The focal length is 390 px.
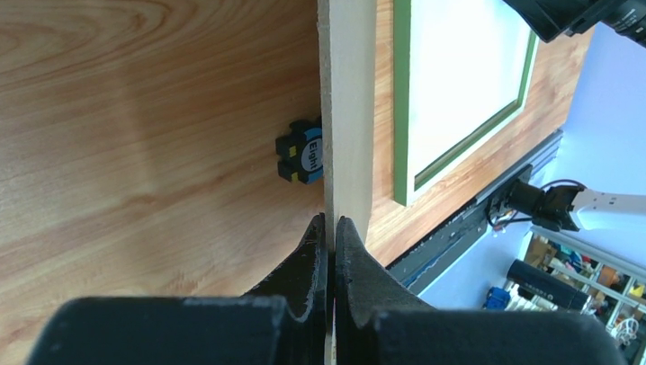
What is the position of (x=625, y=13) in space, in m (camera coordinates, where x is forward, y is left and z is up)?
(0.395, -0.319, 0.178)

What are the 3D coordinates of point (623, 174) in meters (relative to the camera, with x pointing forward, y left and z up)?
(0.928, -0.742, 0.019)

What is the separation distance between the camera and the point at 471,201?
722mm

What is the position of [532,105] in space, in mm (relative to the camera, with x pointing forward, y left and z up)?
(740, -407, 150)

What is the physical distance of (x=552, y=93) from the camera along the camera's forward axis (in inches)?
31.72

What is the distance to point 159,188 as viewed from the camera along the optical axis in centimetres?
27.1

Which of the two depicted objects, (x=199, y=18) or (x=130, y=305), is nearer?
(x=130, y=305)

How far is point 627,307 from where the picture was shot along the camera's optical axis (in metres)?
4.097

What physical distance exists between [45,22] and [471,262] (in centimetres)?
83.4

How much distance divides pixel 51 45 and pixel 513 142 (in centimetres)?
74.5

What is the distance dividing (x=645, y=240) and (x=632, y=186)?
0.450 feet

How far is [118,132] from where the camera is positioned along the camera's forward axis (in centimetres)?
23.8

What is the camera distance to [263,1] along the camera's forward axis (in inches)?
10.63

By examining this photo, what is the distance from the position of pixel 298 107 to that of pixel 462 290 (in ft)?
2.316

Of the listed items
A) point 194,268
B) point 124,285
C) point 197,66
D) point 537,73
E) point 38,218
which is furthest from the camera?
point 537,73

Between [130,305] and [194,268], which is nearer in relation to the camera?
[130,305]

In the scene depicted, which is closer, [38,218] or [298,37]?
[38,218]

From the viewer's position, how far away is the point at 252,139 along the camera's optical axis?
0.309 meters

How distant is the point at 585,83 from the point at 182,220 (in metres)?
0.993

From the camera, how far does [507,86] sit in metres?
0.607

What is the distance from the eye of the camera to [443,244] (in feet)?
2.239

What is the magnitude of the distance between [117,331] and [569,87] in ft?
3.455

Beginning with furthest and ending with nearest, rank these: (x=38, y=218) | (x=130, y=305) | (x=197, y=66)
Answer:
(x=197, y=66), (x=38, y=218), (x=130, y=305)
